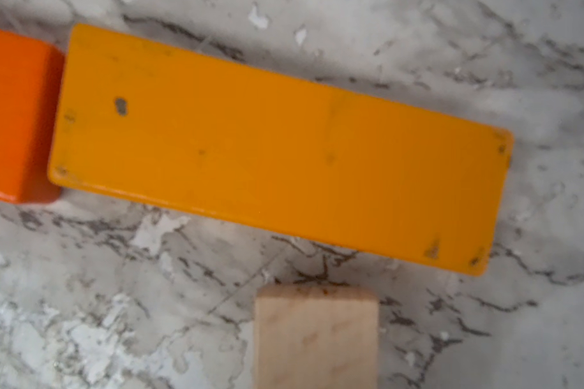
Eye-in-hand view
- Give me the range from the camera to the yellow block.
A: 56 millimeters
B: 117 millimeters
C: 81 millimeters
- C
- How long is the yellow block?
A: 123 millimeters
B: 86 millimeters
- B
